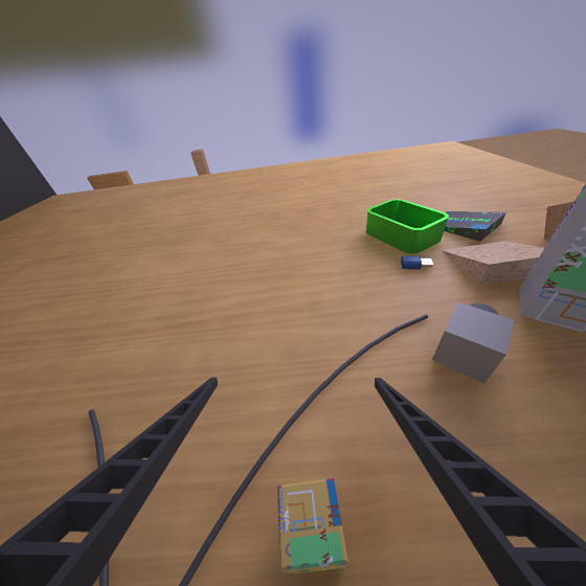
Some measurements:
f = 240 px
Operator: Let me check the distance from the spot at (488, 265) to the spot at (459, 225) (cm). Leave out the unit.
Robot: 11.2
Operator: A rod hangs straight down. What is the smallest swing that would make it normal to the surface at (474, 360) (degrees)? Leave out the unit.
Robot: 90
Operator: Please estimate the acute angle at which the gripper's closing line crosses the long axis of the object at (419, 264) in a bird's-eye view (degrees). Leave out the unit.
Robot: 11
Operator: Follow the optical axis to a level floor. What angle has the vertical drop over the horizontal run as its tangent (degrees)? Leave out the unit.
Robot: 40
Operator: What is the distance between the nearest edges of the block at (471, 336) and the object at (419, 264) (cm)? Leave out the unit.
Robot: 8.6
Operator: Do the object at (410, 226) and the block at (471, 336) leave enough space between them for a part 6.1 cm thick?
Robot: yep
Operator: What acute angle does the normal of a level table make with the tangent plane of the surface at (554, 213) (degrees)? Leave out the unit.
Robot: 0
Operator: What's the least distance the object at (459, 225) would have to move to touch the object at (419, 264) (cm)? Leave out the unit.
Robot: 8.1
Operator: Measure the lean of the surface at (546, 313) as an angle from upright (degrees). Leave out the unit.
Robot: 0
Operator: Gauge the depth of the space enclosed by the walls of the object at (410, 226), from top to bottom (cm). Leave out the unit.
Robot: 2.8
